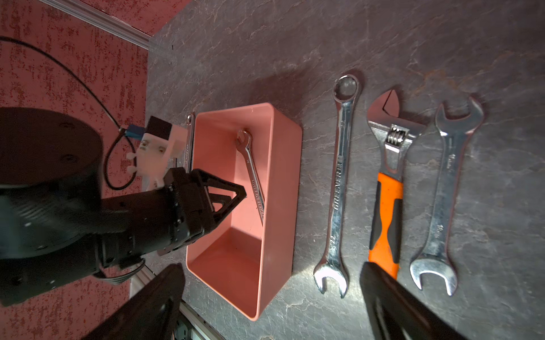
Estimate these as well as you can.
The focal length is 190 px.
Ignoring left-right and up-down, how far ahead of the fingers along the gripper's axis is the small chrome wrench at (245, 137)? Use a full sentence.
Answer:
The approach-axis offset between the TCP and the small chrome wrench at (245, 137) is 269 mm.
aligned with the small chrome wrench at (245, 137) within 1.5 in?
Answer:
No
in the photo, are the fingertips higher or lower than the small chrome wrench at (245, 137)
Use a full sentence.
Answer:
In the photo, the fingertips appear lower than the small chrome wrench at (245, 137).
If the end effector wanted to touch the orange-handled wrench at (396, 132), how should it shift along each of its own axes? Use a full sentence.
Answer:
It's 134 mm right, 27 mm up and 136 mm forward in the gripper's frame.
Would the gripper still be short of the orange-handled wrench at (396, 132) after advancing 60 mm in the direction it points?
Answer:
Yes
